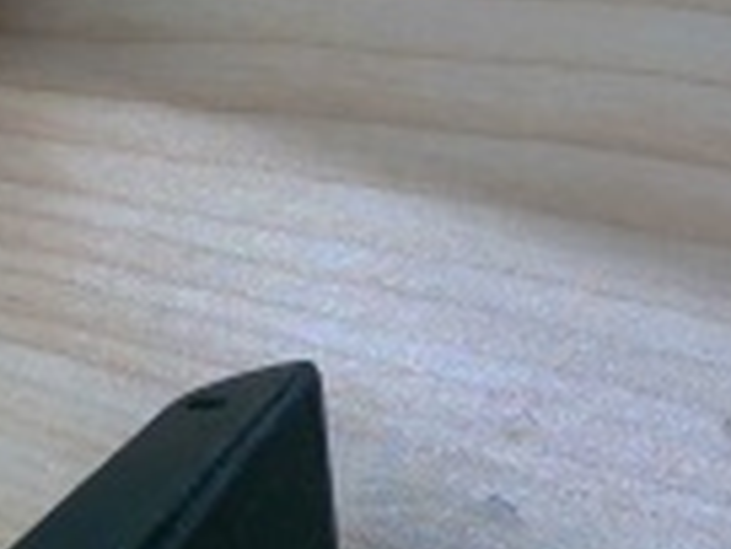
Input: What is the distance between the camera and point (x=126, y=417) in cm?
Output: Roughly 11.9 cm
Input: What is the distance between the camera and point (x=486, y=164) in cm?
Output: Roughly 12.7 cm
Input: What is the distance between the camera and point (x=217, y=470) in cm?
Output: Roughly 7.5 cm
Input: What is the distance between the camera and point (x=99, y=320) in cm?
Output: Roughly 12.6 cm
